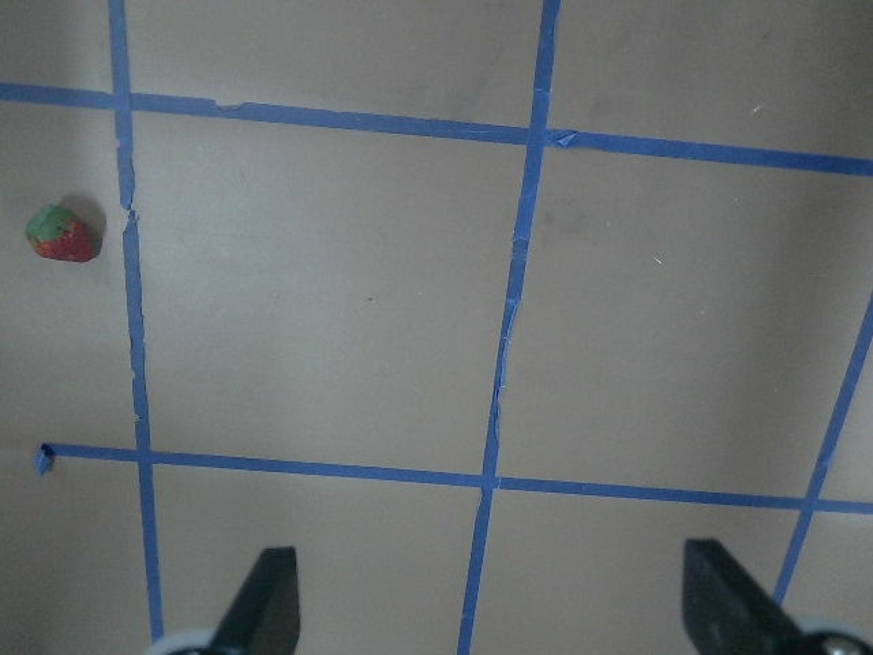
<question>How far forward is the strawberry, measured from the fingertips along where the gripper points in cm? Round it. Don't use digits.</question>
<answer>Twenty-one centimetres</answer>
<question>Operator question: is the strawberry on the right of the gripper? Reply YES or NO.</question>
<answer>NO</answer>
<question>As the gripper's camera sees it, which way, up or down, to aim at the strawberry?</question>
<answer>Up</answer>
